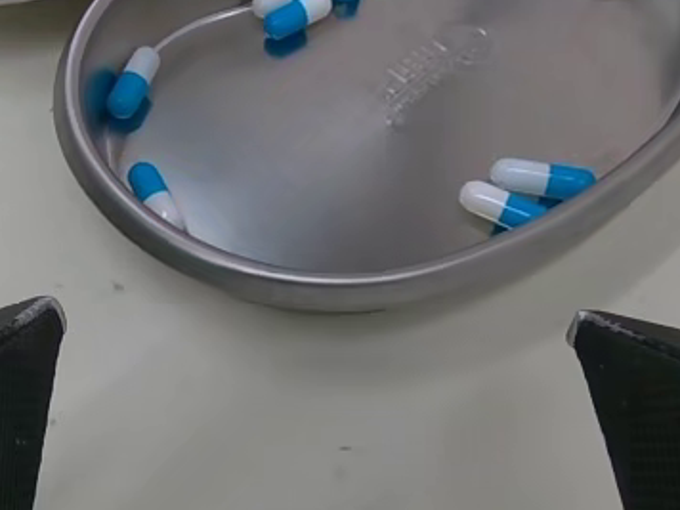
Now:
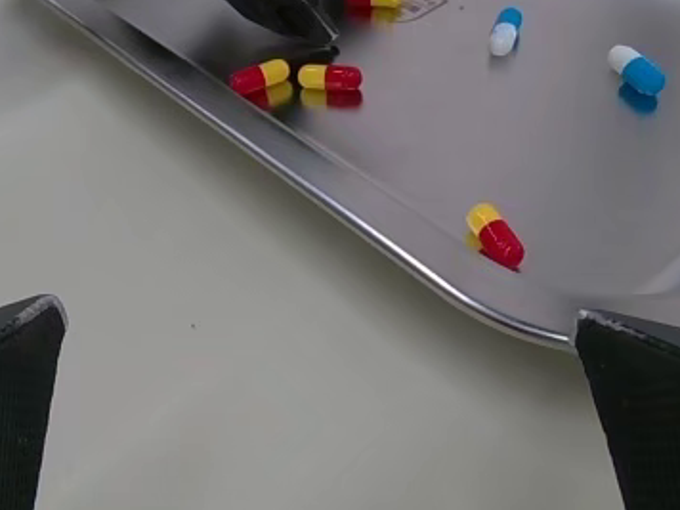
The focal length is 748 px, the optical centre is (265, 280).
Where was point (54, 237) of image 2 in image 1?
out of view
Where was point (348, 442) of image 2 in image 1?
out of view
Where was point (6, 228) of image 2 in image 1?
out of view
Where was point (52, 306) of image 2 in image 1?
on the gripper
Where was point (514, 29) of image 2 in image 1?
out of view
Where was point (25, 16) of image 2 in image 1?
out of view
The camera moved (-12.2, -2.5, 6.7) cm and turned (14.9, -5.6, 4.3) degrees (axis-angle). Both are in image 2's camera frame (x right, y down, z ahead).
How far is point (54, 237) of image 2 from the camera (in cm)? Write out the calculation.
In image 1: out of view, so can't triangulate
Estimated depth ≈ 20.6 cm
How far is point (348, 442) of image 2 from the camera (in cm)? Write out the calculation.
In image 1: out of view, so can't triangulate
Estimated depth ≈ 15.2 cm
